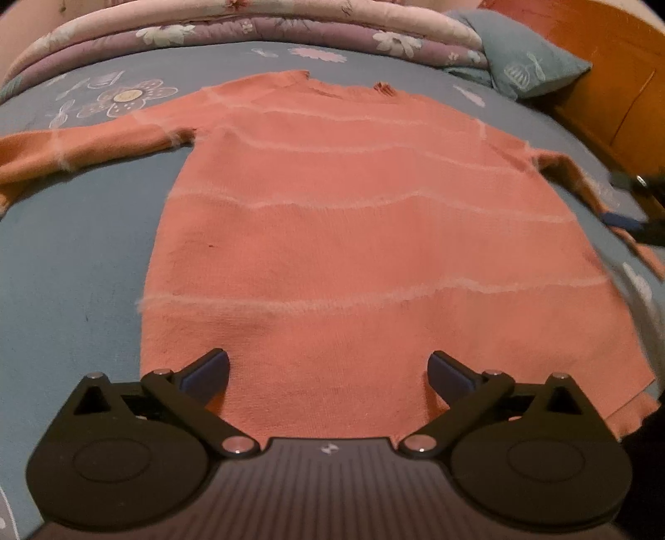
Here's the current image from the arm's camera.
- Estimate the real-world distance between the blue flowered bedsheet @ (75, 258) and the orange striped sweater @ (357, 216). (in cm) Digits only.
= 20.9
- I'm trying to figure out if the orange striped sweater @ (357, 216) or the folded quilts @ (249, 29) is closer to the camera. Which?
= orange striped sweater
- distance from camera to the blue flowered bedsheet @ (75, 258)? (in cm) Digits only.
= 16.5
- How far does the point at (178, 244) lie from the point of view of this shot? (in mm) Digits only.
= 163
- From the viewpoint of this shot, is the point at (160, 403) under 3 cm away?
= Nope
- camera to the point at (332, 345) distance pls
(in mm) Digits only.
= 156
